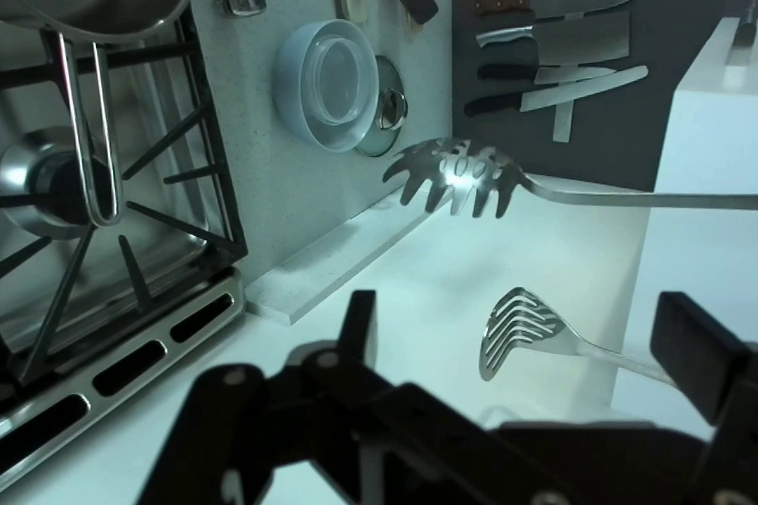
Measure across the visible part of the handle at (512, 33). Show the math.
Real span ≈ 11.4 cm
Edge pixels: (477, 41), (532, 30)
Span in pixels = √((532 - 477)² + (41 - 30)²) = 56 px
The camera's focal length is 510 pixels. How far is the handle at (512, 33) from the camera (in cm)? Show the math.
Distance from the camera = focal length × real span / span in pixels = 510 × 11.4 / 56 = 103.8 cm
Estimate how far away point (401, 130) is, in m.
1.002
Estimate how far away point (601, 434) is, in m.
0.095
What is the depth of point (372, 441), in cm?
9.3
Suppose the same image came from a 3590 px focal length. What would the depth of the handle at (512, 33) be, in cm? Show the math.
Distance from the camera = focal length × real span / span in pixels = 3590 × 11.4 / 56 = 730.8 cm
